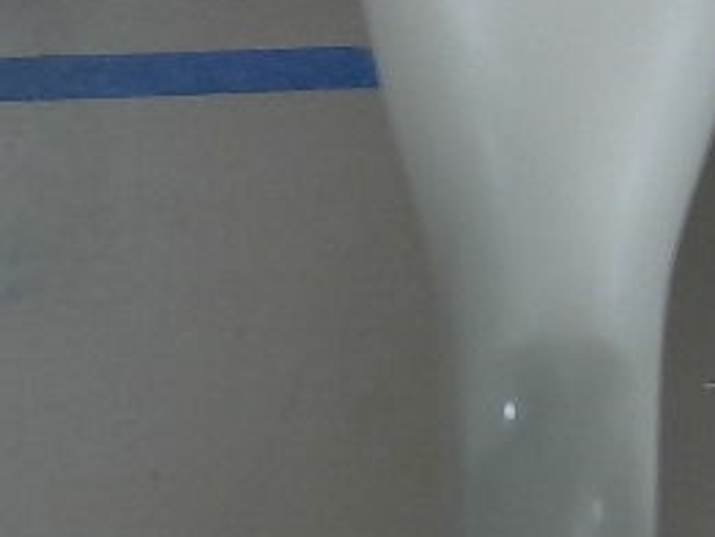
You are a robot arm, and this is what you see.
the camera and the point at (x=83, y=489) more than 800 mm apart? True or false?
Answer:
False.
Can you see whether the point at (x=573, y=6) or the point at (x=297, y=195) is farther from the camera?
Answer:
point at (x=297, y=195)
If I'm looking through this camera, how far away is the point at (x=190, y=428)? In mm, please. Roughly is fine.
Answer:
325
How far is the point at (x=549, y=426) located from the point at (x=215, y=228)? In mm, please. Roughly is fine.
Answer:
185
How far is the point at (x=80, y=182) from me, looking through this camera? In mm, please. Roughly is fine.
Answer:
290
